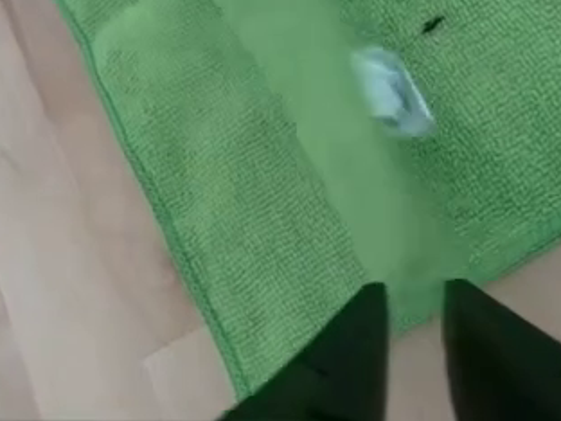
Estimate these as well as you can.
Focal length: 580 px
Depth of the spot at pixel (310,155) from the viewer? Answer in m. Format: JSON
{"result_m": 0.182}
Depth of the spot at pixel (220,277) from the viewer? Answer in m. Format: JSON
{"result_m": 0.190}
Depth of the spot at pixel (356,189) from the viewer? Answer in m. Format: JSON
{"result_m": 0.174}
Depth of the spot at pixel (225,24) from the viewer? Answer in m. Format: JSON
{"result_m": 0.200}
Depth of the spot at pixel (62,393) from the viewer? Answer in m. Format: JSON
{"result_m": 0.211}
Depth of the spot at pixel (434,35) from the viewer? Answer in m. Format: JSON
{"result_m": 0.169}
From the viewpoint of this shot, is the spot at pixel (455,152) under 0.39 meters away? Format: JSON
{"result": true}
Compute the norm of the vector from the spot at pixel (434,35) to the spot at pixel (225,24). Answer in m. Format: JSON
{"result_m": 0.072}
